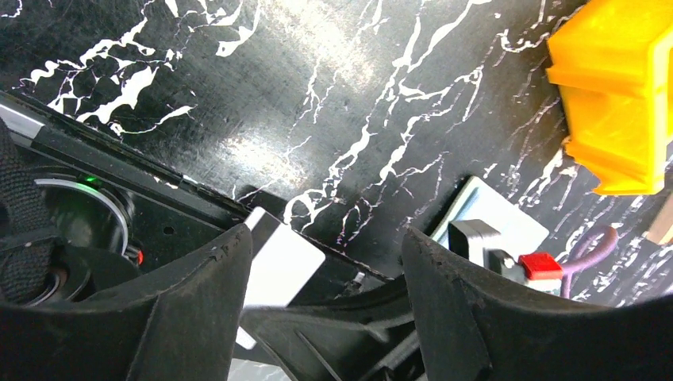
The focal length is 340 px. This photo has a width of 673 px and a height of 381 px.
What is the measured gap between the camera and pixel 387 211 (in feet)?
0.92

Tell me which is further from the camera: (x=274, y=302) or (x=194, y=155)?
(x=274, y=302)

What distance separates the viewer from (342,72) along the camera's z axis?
0.704 feet

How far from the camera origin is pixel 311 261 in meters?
0.23

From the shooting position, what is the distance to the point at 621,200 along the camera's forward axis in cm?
41.5

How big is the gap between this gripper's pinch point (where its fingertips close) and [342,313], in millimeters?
96

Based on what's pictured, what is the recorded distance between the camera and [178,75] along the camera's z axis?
0.597ft

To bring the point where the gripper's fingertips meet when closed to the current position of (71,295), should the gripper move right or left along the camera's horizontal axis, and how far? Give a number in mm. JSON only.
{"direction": "left", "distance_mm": 71}

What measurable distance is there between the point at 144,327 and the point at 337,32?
18.8cm

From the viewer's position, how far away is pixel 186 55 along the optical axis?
17.9 centimetres

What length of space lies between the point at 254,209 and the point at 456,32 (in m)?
0.18

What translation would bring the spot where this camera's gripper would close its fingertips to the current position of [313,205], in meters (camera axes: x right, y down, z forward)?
(-0.010, -0.009, 0.101)

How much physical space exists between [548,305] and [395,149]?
0.20 meters

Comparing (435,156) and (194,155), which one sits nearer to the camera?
(194,155)

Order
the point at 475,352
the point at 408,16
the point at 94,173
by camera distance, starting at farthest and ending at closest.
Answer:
the point at 408,16 > the point at 94,173 > the point at 475,352

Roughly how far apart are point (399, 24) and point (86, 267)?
0.679 feet

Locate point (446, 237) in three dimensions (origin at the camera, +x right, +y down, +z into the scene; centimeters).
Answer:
(10.4, 3.9, 30.6)

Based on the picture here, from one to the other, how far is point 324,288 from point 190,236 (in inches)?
4.87

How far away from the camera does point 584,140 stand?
307 mm

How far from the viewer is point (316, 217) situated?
25.6 cm

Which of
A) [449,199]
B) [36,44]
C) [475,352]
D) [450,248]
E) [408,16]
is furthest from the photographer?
[449,199]

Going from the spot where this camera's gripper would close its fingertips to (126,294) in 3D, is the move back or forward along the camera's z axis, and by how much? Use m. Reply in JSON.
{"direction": "back", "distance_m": 0.073}

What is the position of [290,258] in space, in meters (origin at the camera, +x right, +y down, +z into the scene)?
(-0.026, 0.042, 0.224)

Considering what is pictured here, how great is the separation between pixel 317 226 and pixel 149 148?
0.13 meters

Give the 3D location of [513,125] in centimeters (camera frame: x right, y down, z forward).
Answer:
(15.7, -5.8, 29.0)

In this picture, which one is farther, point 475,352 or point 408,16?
point 408,16

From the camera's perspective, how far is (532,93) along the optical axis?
0.927 ft
